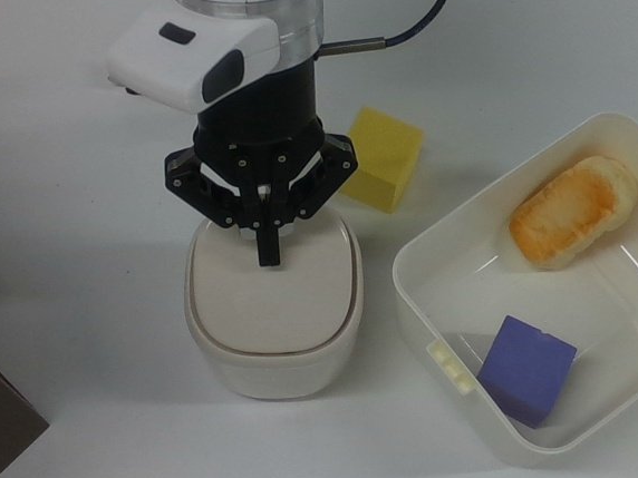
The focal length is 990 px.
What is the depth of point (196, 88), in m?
0.521
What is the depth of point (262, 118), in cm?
59.0
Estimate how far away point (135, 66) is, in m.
0.532
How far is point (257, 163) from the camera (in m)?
0.643
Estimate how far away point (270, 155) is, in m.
0.641
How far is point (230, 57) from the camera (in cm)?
53.1
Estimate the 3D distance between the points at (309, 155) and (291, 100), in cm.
6.4
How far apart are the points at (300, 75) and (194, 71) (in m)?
0.084
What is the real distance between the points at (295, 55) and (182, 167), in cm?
12.7
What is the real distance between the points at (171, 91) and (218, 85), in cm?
2.6
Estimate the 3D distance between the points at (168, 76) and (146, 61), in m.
0.017
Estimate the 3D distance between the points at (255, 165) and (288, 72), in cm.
8.2
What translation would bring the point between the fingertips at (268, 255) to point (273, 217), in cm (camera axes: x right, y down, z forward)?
0.7, -2.8, -3.9
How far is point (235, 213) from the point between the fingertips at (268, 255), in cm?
5.4
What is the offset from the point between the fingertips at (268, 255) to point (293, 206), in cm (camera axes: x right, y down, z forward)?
2.0, -3.6, -3.6
